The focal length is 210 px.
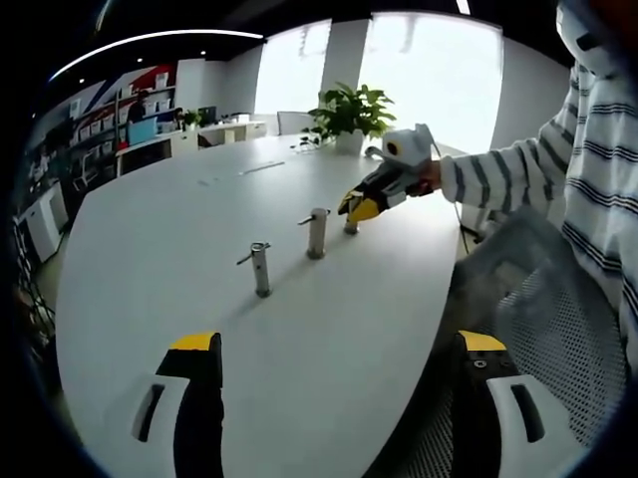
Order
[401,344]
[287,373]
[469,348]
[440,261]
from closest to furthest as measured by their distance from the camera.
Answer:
[469,348] < [287,373] < [401,344] < [440,261]

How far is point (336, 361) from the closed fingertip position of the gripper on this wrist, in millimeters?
70

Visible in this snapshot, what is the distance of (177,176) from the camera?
0.506m

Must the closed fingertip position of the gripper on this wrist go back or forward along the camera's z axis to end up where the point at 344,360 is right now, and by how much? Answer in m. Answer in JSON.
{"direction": "forward", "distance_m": 0.054}

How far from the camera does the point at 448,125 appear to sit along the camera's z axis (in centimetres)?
186.7

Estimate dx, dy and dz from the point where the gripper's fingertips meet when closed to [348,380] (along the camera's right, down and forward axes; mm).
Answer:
(9, 59, 38)

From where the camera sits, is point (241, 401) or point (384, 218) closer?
point (241, 401)

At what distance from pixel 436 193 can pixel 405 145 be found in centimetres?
40.9

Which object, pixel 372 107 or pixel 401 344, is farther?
pixel 372 107

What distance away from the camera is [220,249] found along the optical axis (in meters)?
0.270

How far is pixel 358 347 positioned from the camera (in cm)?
18.3

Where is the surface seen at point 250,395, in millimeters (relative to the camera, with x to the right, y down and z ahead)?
(-67, 123, 128)

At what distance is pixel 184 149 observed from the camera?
6.742ft

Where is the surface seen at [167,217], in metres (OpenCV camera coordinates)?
(-0.325, -0.050, 0.318)

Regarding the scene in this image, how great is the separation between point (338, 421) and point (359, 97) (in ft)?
3.573

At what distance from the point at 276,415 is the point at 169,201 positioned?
0.475 m

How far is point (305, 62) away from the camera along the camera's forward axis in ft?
8.117

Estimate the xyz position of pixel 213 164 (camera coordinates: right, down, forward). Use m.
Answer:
(-0.420, -0.274, 0.616)

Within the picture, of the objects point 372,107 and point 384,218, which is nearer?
point 384,218

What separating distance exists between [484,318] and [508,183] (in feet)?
0.749

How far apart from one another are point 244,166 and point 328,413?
0.673 m

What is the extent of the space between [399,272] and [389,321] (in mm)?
87

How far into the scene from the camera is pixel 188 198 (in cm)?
39.1

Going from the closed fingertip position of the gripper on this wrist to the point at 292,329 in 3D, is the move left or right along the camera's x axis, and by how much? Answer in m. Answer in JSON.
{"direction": "left", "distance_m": 0.044}

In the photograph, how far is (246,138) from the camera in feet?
8.918

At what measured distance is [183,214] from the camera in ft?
1.093

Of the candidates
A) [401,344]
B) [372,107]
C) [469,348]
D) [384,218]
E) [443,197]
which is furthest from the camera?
[372,107]
